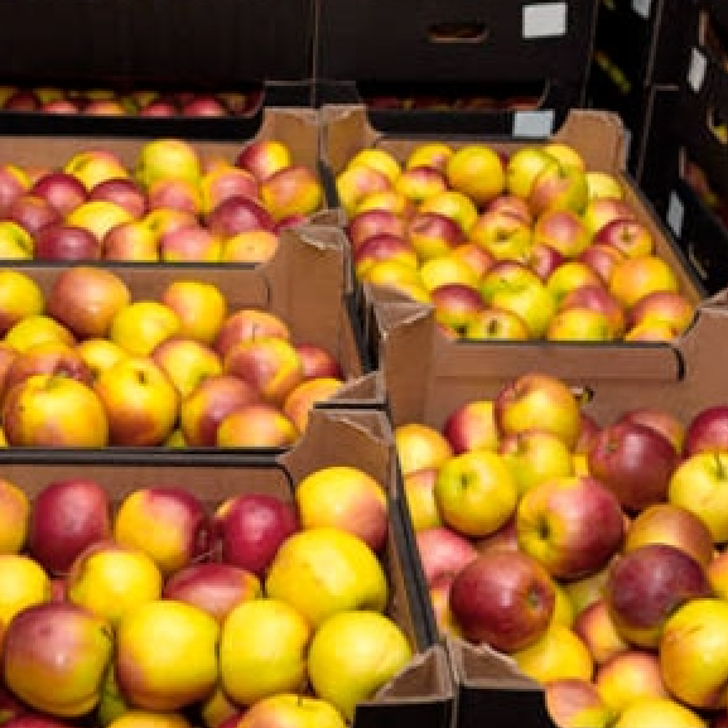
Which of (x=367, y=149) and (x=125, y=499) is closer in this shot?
(x=125, y=499)

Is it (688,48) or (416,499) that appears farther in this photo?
(688,48)

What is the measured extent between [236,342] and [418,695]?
2.75 feet

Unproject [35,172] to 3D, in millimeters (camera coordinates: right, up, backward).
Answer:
(-596, 349, -2552)

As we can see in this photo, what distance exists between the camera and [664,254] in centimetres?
238

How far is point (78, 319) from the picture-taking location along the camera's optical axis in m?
1.96

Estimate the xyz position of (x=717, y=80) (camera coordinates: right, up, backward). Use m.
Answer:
(0.72, 0.58, -2.93)

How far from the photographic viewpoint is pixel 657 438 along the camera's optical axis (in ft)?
5.81

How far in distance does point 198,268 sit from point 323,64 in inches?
41.4

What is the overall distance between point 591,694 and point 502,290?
823 mm

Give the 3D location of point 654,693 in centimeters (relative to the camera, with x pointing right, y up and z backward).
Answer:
(31, -35, -151)

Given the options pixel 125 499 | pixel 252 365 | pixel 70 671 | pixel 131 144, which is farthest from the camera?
pixel 131 144

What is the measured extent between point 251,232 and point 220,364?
0.34 metres

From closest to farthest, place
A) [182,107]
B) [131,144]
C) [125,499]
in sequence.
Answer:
[125,499], [131,144], [182,107]

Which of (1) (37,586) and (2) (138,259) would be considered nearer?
(1) (37,586)

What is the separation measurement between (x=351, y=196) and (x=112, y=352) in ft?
2.49

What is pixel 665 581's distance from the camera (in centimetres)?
153

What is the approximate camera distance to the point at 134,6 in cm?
286

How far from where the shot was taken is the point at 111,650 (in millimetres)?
1380

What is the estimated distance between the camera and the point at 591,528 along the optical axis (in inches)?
63.4

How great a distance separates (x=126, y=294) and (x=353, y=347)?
0.34 meters

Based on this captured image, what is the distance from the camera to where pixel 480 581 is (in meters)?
1.51

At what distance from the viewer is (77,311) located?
196cm
